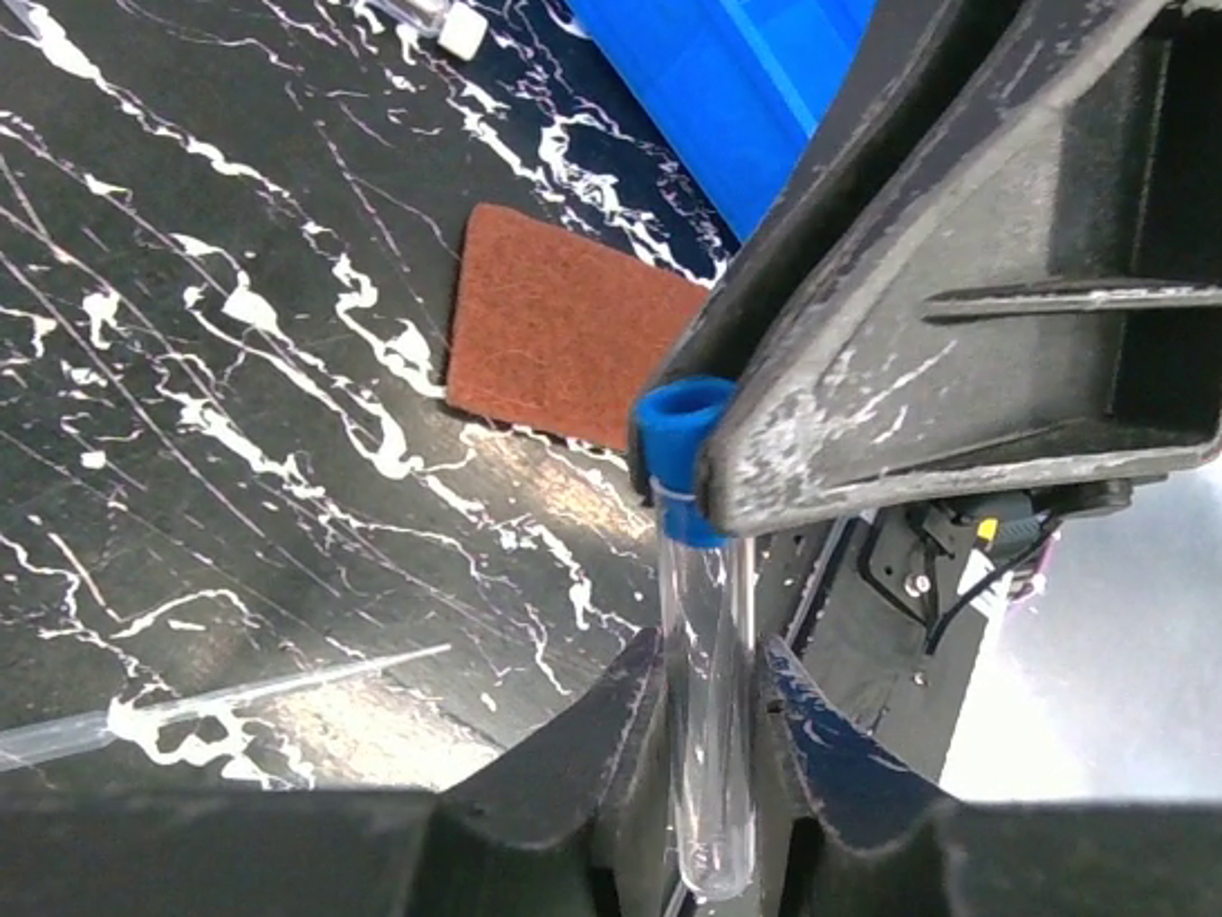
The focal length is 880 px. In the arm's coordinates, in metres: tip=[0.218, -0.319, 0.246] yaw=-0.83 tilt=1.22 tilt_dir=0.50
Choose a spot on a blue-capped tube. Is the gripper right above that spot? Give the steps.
Blue-capped tube: pixel (705, 568)
Where the gripper would land: (371, 723)
Error right in the picture ≈ -0.021 m, after correcting for the viewing angle (in raw pixels, the point is right of the landing spot)
Error up in the picture ≈ 0.005 m
Picture right, in the arm's axes = (cos(yaw), sin(yaw)) = (cos(-0.83), sin(-0.83)) = (0.675, -0.738)
Picture up, in the arm's axes = (-sin(yaw), cos(yaw)) = (0.738, 0.675)
Move = error right · picture right + error up · picture up = -0.021 · (0.675, -0.738) + 0.005 · (0.738, 0.675) = (-0.010, 0.019) m
New position = tip + move = (0.218, -0.319) + (-0.010, 0.019) = (0.208, -0.300) m
Length of the move = √((-0.010)² + 0.019²) = 0.021 m
Lined up (within 0.02 m)? 0.021 ≥ 0.02, so no
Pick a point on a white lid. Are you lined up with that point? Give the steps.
White lid: pixel (465, 25)
Where the gripper would land: (371, 723)
Error right in the picture ≈ -0.004 m
Error up in the picture ≈ 0.313 m
Picture right, in the arm's axes = (cos(yaw), sin(yaw)) = (cos(-0.83), sin(-0.83)) = (0.675, -0.738)
Picture up, in the arm's axes = (-sin(yaw), cos(yaw)) = (0.738, 0.675)
Move = error right · picture right + error up · picture up = -0.004 · (0.675, -0.738) + 0.313 · (0.738, 0.675) = (0.228, 0.214) m
New position = tip + move = (0.218, -0.319) + (0.228, 0.214) = (0.446, -0.105) m
Length of the move = √(0.228² + 0.214²) = 0.313 m
Lined up (within 0.02 m)? 0.313 ≥ 0.02, so no
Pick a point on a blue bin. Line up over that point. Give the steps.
Blue bin: pixel (734, 70)
Where the gripper would land: (371, 723)
Error right in the picture ≈ 0.111 m
Error up in the picture ≈ 0.310 m
Picture right, in the arm's axes = (cos(yaw), sin(yaw)) = (cos(-0.83), sin(-0.83)) = (0.675, -0.738)
Picture up, in the arm's axes = (-sin(yaw), cos(yaw)) = (0.738, 0.675)
Move = error right · picture right + error up · picture up = 0.111 · (0.675, -0.738) + 0.310 · (0.738, 0.675) = (0.304, 0.127) m
New position = tip + move = (0.218, -0.319) + (0.304, 0.127) = (0.522, -0.192) m
Length of the move = √(0.304² + 0.127²) = 0.329 m
Lined up before the move (within 0.02 m)? 0.329 ≥ 0.02, so no
